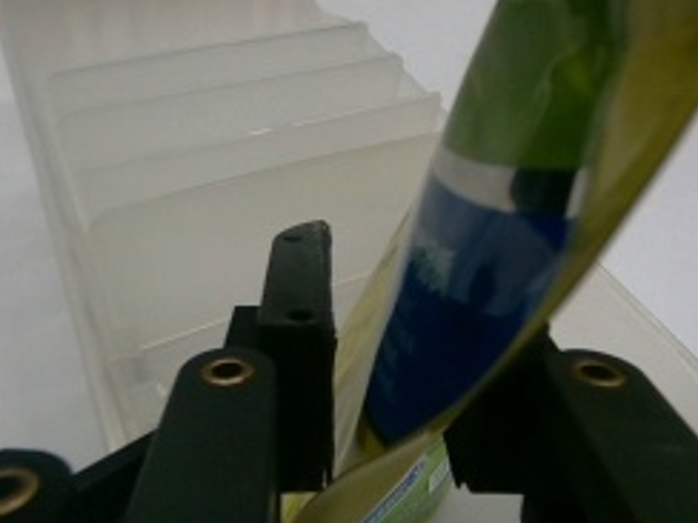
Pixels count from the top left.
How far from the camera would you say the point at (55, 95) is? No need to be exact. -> about 20 centimeters
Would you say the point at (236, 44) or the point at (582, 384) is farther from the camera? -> the point at (236, 44)
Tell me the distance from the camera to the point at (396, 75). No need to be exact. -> about 23 centimeters
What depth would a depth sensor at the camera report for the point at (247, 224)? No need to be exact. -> about 19 centimeters
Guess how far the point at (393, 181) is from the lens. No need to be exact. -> about 21 centimeters
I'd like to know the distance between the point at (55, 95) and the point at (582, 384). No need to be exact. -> about 19 centimeters
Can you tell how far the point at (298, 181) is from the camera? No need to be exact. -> about 19 centimeters
